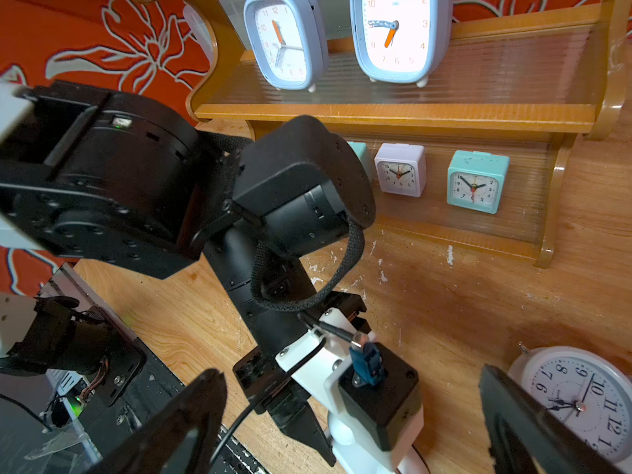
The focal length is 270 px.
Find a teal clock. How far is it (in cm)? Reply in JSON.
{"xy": [478, 170], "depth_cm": 29.5}
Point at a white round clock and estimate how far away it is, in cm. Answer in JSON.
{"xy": [572, 380], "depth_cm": 21.8}
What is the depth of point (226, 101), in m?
0.393
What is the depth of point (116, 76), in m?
0.613
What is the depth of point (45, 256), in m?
0.582
